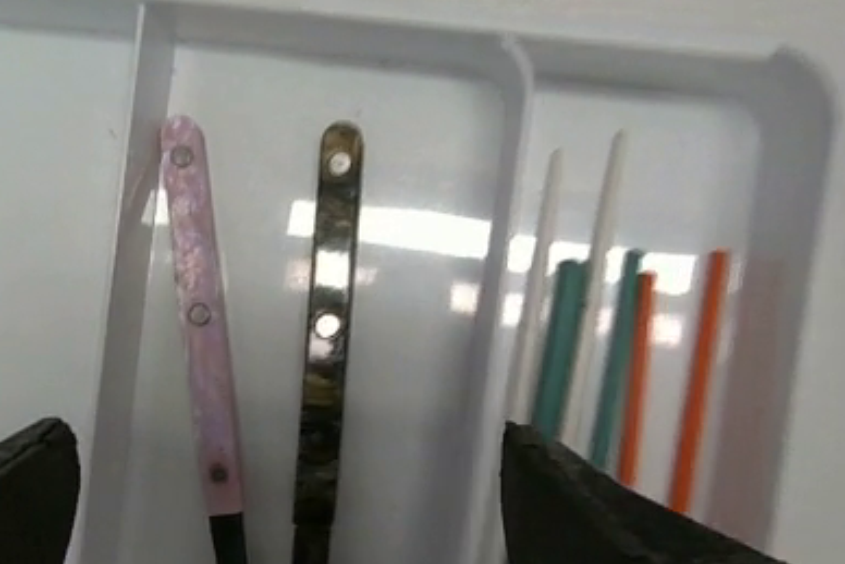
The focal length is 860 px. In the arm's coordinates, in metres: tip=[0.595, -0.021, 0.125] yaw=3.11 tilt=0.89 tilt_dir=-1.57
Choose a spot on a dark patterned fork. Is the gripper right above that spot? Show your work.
Dark patterned fork: pixel (325, 403)
Spot straight below the gripper: (316, 407)
Error right in the image ≈ 0.003 m
Error up in the image ≈ 0.001 m
Image right, in the arm's axes = (cos(yaw), sin(yaw)) = (cos(3.11), sin(3.11)) = (-1.000, 0.032)
Image up, in the arm's axes = (-sin(yaw), cos(yaw)) = (-0.032, -1.000)
Move = error right × image right + error up × image up = 0.003 × (-1.000, 0.032) + 0.001 × (-0.032, -1.000) = (-0.003, -0.001) m
Target = tip + move = (0.595, -0.021) + (-0.003, -0.001) = (0.592, -0.022) m
Length of the move = √((-0.003)² + (-0.001)²) = 0.003 m
Lined up (within 0.02 m)? 0.003 < 0.02, so yes
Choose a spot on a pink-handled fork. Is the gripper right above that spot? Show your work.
Pink-handled fork: pixel (205, 382)
Spot straight below the gripper: (316, 407)
Error right in the image ≈ -0.032 m
Error up in the image ≈ 0.007 m
Image right, in the arm's axes = (cos(yaw), sin(yaw)) = (cos(3.11), sin(3.11)) = (-1.000, 0.032)
Image up, in the arm's axes = (-sin(yaw), cos(yaw)) = (-0.032, -1.000)
Move = error right × image right + error up × image up = -0.032 × (-1.000, 0.032) + 0.007 × (-0.032, -1.000) = (0.032, -0.008) m
Target = tip + move = (0.595, -0.021) + (0.032, -0.008) = (0.627, -0.029) m
Length of the move = √(0.032² + (-0.008)²) = 0.033 m
Lined up (within 0.02 m)? 0.033 ≥ 0.02, so no
